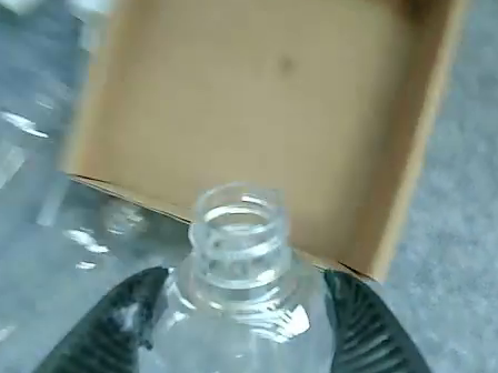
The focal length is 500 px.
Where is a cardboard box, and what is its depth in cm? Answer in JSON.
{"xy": [275, 56], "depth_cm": 26.8}
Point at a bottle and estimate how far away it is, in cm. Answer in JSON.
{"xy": [242, 333], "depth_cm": 10.8}
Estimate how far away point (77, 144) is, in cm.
22.1
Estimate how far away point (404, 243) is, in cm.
27.4
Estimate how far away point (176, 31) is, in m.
0.265
